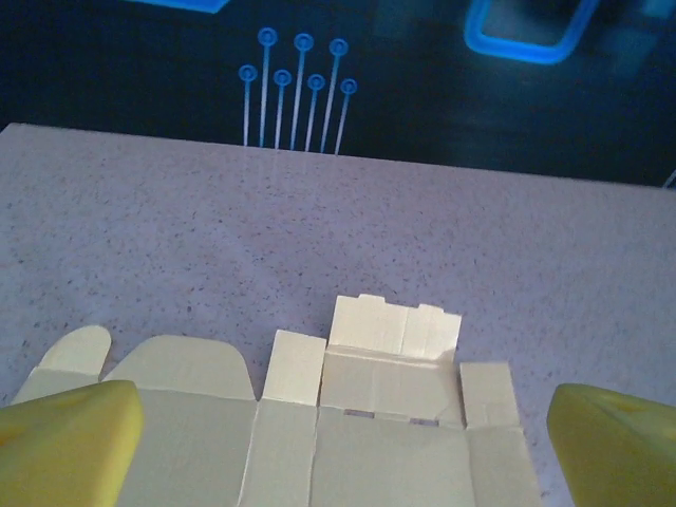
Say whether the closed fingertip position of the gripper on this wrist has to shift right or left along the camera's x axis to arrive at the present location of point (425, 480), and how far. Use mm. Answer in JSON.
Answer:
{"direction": "right", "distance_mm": 52}

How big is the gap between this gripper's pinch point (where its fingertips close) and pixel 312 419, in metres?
0.189

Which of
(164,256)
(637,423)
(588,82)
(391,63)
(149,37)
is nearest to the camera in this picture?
(637,423)

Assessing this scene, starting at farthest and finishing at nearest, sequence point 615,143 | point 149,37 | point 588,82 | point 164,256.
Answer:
point 615,143 > point 588,82 > point 149,37 > point 164,256

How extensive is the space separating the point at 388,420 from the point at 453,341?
7.9 centimetres

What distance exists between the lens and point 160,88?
1.444 ft

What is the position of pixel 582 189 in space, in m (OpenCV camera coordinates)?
(0.338, -0.088, 0.564)

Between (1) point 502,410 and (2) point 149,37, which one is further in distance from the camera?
(2) point 149,37

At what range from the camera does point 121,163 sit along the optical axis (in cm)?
42.9

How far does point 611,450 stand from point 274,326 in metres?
0.261

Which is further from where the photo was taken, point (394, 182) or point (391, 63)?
point (394, 182)

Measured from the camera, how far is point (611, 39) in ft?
1.499

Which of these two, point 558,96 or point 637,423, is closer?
point 637,423

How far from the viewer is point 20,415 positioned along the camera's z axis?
7.3cm

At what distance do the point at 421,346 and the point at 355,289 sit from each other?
0.077 metres

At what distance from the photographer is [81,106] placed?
445 millimetres

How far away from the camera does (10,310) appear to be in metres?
0.285

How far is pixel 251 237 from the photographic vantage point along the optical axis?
380mm

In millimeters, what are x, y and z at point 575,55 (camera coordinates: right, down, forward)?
(271, -226, 465)

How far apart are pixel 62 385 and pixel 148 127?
1.038 feet

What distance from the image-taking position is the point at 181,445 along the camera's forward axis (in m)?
0.242

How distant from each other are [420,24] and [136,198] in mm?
337

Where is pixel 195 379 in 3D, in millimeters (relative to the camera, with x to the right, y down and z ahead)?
(-94, 84, 272)

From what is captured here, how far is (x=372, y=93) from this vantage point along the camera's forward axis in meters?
0.470

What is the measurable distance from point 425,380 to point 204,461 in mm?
158

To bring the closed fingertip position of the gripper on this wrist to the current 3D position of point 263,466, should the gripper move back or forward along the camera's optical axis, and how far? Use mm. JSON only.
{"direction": "forward", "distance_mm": 148}

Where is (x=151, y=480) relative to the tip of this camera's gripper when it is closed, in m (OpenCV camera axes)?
(-0.105, 0.092, 0.133)
